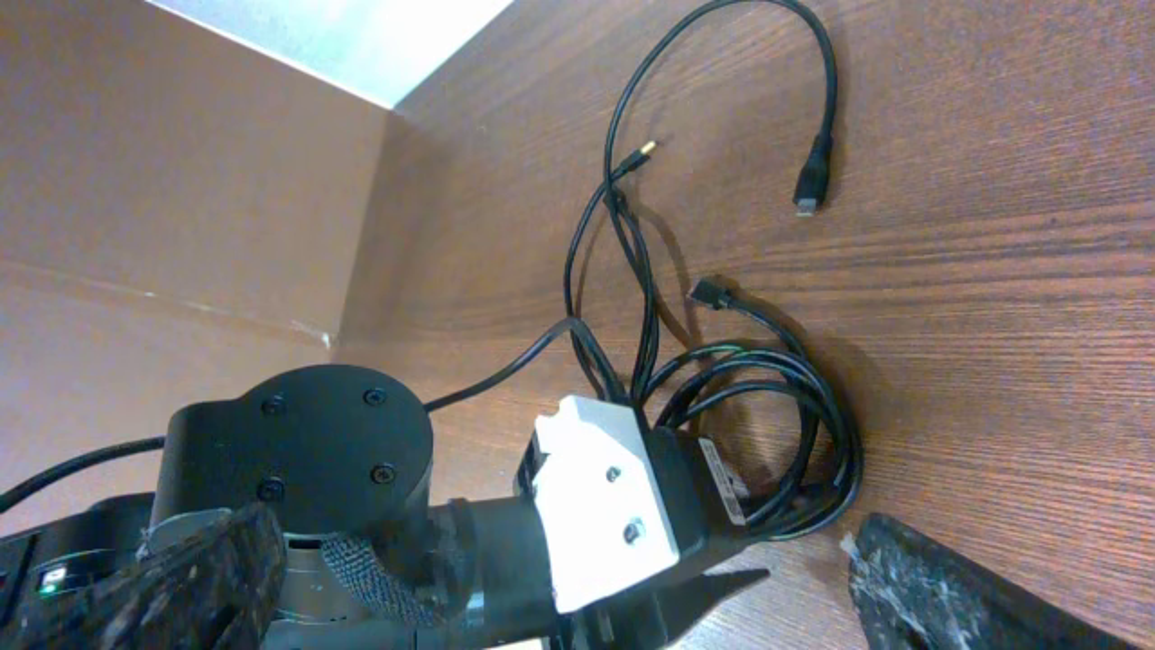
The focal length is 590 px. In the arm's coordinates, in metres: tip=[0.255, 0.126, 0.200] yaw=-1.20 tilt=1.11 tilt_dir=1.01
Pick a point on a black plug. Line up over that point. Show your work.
Black plug: at (807, 195)
Going straight down, the gripper lands at: (1003, 550)
Offset right in the picture ≈ -0.047 m
Offset up in the picture ≈ 0.177 m
Picture right, in the arm's axes = (cos(yaw), sin(yaw)) = (cos(-1.20), sin(-1.20)) = (0.362, -0.932)
Picture up, in the arm's axes = (-sin(yaw), cos(yaw)) = (0.932, 0.362)
Move = offset right × picture right + offset up × picture up = -0.047 × (0.362, -0.932) + 0.177 × (0.932, 0.362) = (0.148, 0.108) m
New position = tip + move = (0.255, 0.126) + (0.148, 0.108) = (0.403, 0.234) m
Distance to move = √(0.148² + 0.108²) = 0.183 m
Lined up already (within 0.02 m)? 0.183 ≥ 0.02, so no
